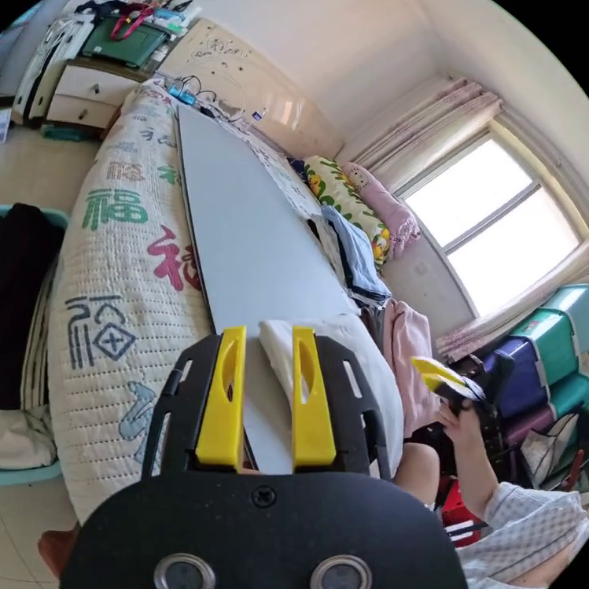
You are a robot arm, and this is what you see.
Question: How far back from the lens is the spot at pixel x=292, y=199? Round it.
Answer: From the viewpoint of this photo, the spot at pixel x=292, y=199 is 39 inches away.

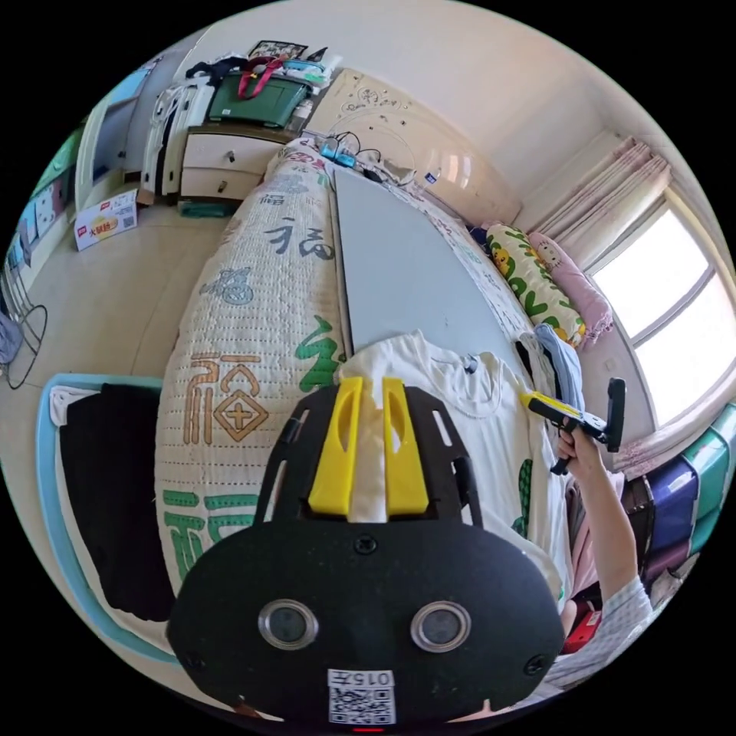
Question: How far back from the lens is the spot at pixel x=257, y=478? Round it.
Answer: From the viewpoint of this photo, the spot at pixel x=257, y=478 is 5 inches away.

